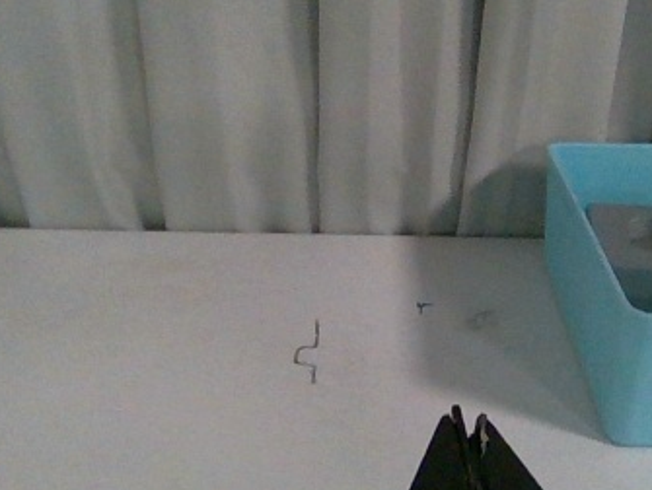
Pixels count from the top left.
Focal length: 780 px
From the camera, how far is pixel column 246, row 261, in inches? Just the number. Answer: 21.9
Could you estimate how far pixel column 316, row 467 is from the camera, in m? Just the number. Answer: 0.414
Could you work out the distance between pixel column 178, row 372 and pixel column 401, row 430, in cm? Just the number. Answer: 14.3
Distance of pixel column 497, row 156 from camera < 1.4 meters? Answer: Yes.
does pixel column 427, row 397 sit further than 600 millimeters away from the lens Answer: No.
